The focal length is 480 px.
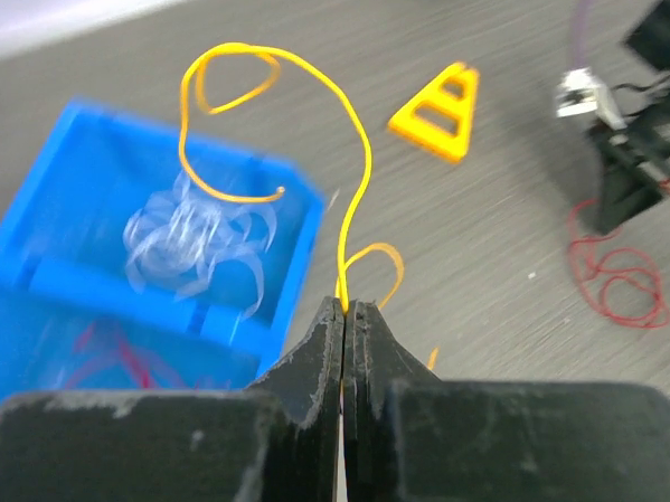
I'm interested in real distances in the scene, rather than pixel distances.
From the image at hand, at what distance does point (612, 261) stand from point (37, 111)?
2.231 ft

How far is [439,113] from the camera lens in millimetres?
595

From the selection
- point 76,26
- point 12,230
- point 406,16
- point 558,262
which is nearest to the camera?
point 12,230

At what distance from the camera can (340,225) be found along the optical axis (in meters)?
0.54

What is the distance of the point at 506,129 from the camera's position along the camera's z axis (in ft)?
1.96

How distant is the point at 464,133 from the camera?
570mm

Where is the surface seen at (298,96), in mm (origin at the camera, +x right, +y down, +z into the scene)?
(-44, -187, 584)

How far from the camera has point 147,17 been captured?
601mm

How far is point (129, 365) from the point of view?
0.47 m

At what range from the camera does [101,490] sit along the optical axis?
0.100 ft

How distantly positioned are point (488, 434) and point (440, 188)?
550 mm

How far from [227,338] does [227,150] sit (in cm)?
16.4

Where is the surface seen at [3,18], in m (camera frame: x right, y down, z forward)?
(-0.379, -0.267, 0.567)

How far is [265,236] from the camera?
20.42 inches

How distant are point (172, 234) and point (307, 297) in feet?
0.50

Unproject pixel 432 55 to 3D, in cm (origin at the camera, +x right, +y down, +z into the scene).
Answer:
(12.8, -25.7, 62.3)

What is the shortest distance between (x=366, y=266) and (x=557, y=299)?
22.1 cm

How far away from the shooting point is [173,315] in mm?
380

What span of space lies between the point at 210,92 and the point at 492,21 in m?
0.40

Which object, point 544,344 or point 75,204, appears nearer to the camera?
point 75,204

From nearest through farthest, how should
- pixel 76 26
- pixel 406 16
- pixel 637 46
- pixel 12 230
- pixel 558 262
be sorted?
1. pixel 12 230
2. pixel 637 46
3. pixel 558 262
4. pixel 76 26
5. pixel 406 16

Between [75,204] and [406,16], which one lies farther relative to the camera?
[406,16]

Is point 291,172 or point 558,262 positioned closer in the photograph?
point 291,172
